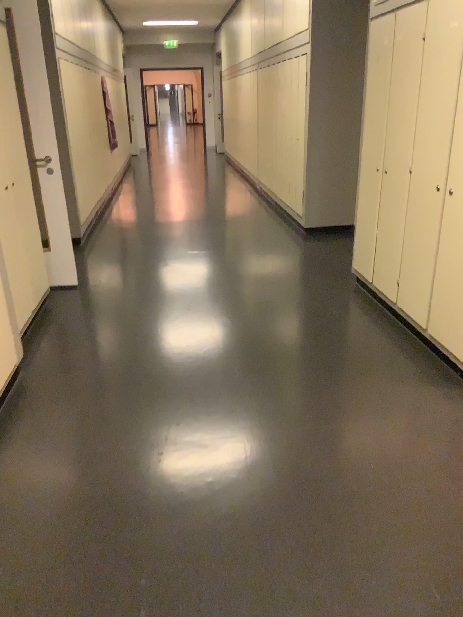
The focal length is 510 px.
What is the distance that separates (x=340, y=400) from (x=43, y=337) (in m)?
1.88

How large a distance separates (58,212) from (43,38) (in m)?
1.19

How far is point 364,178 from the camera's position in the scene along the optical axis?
3.51 m

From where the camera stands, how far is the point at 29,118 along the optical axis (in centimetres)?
349

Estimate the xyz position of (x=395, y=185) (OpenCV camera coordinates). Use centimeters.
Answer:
(102, -72, 316)

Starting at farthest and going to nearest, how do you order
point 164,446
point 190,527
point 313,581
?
1. point 164,446
2. point 190,527
3. point 313,581

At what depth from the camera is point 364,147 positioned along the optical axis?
3465 mm

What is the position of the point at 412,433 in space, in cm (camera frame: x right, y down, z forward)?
(79, 57, 222)

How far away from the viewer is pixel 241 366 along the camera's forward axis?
2854 millimetres

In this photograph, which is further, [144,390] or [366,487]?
[144,390]

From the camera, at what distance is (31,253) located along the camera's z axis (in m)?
3.31

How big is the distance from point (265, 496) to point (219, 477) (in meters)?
0.21

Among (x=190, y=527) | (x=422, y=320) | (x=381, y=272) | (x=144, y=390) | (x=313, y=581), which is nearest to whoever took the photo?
(x=313, y=581)

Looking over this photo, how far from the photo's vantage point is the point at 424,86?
270 centimetres

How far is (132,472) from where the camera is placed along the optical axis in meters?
2.05

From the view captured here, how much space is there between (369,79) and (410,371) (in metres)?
1.92

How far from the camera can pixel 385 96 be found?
125 inches

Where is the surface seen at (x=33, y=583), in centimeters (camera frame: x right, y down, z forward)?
(-61, 87, 158)

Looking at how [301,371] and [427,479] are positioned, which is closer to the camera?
[427,479]

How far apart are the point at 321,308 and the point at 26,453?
7.02 feet

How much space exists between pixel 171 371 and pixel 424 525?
1505 mm

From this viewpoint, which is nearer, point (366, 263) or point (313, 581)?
point (313, 581)

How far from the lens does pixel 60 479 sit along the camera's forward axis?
202cm
